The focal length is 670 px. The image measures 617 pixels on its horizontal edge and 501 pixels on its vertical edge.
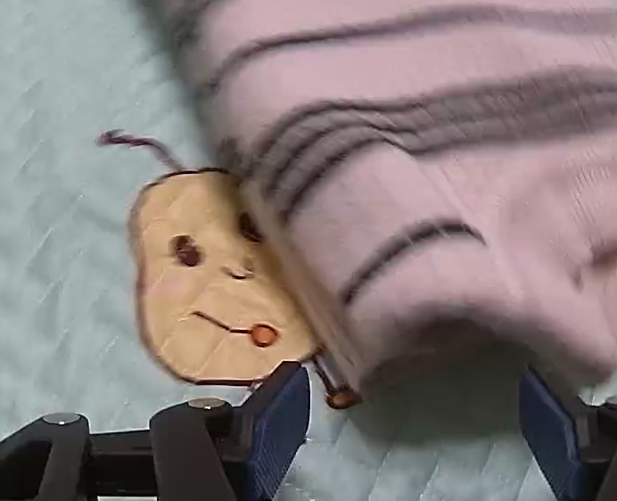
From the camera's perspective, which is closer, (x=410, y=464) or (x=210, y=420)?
(x=210, y=420)

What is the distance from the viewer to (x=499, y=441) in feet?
0.64

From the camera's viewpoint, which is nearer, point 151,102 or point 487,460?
point 487,460

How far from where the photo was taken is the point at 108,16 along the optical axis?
29.7cm

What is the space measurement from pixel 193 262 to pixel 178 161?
0.05 meters

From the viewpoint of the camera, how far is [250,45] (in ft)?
0.73

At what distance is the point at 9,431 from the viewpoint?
174 mm

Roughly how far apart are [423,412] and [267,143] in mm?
97

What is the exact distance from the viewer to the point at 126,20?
29.7 centimetres

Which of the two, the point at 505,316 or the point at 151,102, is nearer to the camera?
the point at 505,316

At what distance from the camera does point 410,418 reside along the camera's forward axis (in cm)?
19.8

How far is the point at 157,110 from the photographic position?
26.2 centimetres

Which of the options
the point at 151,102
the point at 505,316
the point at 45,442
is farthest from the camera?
the point at 151,102

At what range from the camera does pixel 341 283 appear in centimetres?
18.0

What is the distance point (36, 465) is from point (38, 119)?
0.19 metres

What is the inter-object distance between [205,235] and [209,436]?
0.14 meters

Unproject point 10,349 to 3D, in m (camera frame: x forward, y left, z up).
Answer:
(0.189, 0.093, -0.031)

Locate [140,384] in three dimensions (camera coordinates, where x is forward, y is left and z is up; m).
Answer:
(0.190, 0.050, -0.040)

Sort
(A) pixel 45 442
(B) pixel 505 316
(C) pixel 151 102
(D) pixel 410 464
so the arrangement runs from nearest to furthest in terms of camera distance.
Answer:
1. (A) pixel 45 442
2. (B) pixel 505 316
3. (D) pixel 410 464
4. (C) pixel 151 102

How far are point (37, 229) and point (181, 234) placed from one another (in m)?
0.05

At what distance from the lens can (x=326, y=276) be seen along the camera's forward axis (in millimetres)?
185

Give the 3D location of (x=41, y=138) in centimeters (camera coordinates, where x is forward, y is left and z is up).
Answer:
(24.2, 10.5, 4.2)

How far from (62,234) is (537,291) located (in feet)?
0.51
